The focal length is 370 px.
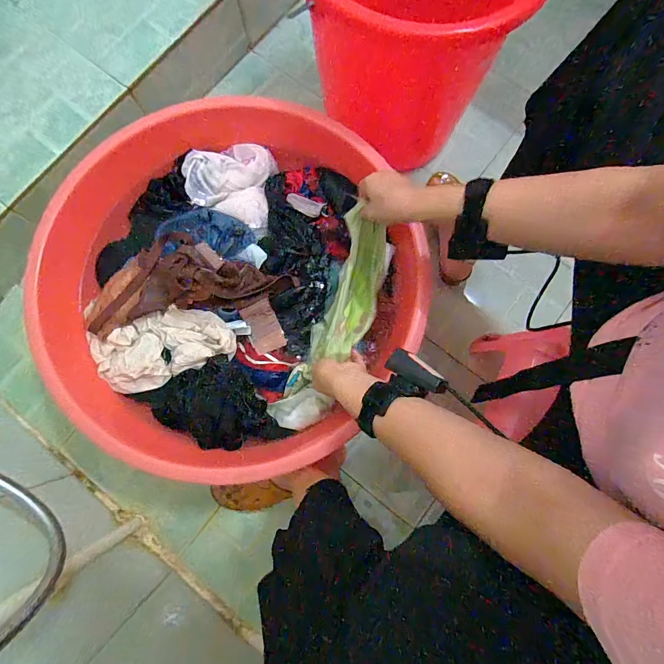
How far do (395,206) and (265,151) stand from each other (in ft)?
1.026

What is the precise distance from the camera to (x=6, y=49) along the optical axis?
0.658 m

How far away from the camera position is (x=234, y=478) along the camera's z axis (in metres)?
0.477

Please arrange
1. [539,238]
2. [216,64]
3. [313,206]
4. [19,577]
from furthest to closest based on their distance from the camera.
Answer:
[216,64], [313,206], [19,577], [539,238]

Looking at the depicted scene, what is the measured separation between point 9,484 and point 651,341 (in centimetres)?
63.1

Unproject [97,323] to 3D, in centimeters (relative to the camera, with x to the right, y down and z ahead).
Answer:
(-36.5, -1.3, 57.1)

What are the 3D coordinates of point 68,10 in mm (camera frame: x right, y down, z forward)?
(-483, -589, 671)

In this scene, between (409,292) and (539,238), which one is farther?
(409,292)

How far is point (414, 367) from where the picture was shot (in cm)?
41.9

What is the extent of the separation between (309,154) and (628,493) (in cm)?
60.6

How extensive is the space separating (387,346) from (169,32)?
0.712 m

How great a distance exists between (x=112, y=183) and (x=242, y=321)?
0.314m

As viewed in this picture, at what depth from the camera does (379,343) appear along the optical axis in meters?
0.592

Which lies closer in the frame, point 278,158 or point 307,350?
point 307,350

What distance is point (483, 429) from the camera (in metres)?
0.350

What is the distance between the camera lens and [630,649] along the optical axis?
0.191 m

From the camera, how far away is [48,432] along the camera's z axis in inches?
26.26

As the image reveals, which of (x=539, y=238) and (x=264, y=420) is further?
(x=264, y=420)

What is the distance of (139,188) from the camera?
0.625m

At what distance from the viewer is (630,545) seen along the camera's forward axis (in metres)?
0.202

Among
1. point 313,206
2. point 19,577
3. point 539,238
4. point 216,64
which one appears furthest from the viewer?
point 216,64

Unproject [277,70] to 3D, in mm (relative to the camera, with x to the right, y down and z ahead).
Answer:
(-124, -592, 828)

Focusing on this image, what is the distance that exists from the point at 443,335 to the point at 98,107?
757 mm
